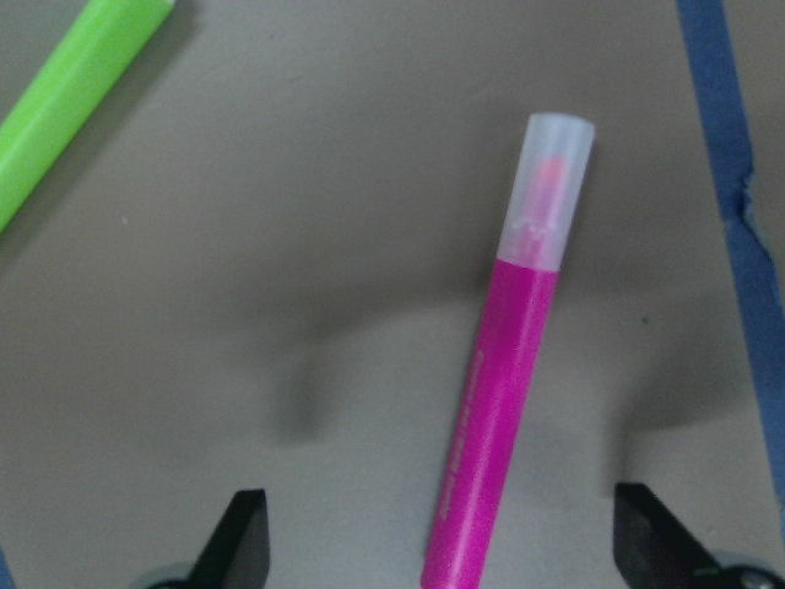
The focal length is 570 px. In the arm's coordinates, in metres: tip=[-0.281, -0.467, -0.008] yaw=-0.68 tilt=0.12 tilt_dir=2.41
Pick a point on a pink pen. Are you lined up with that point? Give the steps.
Pink pen: at (557, 146)
Spot straight below the gripper: (436, 500)
Error right in the picture ≈ 0.030 m
Error up in the picture ≈ 0.094 m
Picture right, in the arm's axes = (cos(yaw), sin(yaw)) = (cos(-0.68), sin(-0.68)) = (0.778, -0.629)
Picture up, in the arm's axes = (-sin(yaw), cos(yaw)) = (0.629, 0.778)
Move = error right × picture right + error up × picture up = 0.030 × (0.778, -0.629) + 0.094 × (0.629, 0.778) = (0.082, 0.054) m
Target = tip + move = (-0.281, -0.467) + (0.082, 0.054) = (-0.199, -0.413) m
Length of the move = √(0.082² + 0.054²) = 0.098 m
Lined up (within 0.02 m)? 0.098 ≥ 0.02, so no
